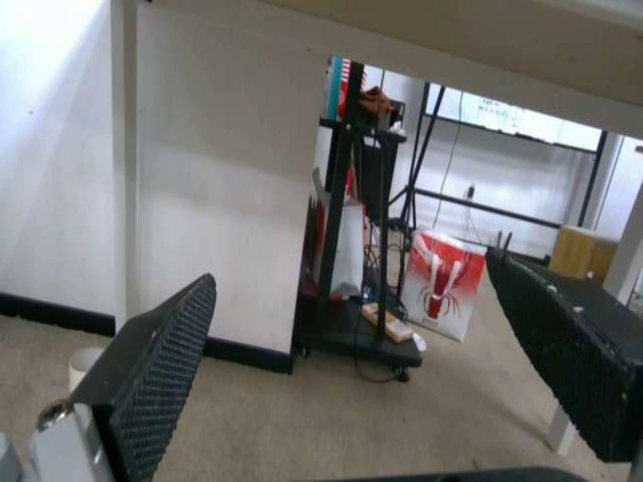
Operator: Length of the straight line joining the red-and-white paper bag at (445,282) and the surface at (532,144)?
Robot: About 2.203 m.
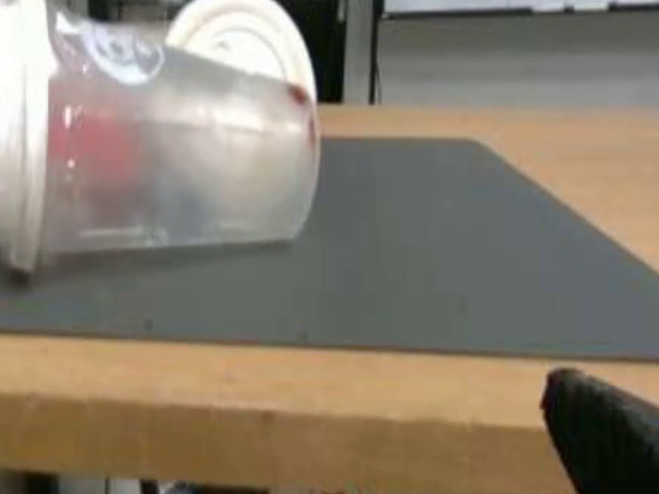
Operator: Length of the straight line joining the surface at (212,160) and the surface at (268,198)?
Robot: About 0.030 m.
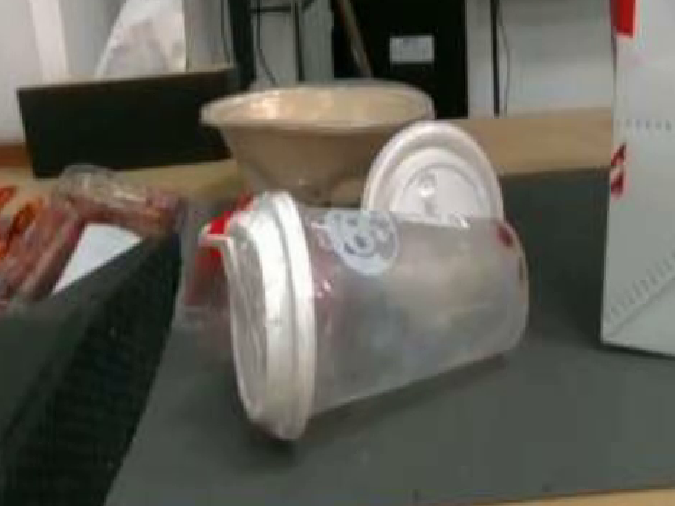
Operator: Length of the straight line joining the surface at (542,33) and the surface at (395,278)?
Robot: About 2.738 m.
